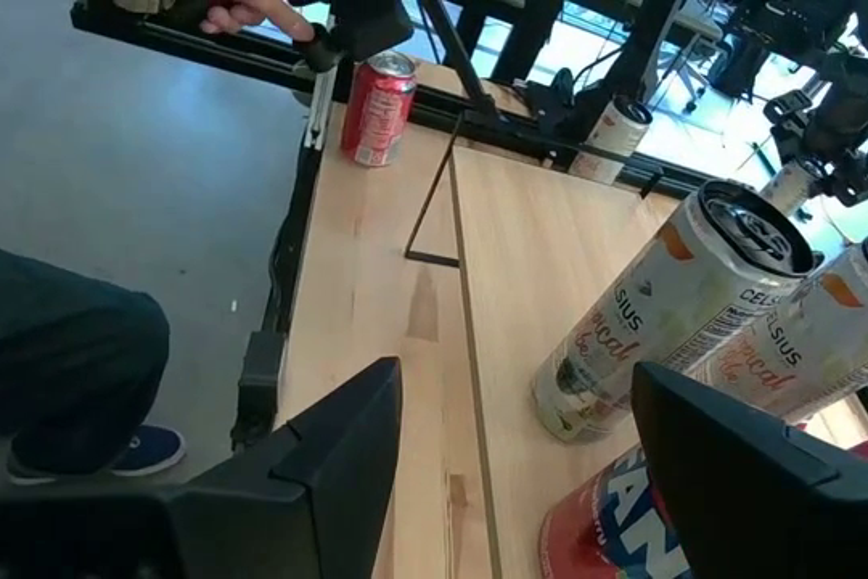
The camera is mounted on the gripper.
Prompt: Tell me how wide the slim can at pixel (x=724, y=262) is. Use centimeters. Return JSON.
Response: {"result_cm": 5.1}

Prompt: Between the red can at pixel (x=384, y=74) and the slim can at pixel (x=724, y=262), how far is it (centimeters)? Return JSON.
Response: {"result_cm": 44.1}

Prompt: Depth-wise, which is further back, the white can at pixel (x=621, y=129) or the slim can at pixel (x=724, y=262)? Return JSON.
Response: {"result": "white can"}

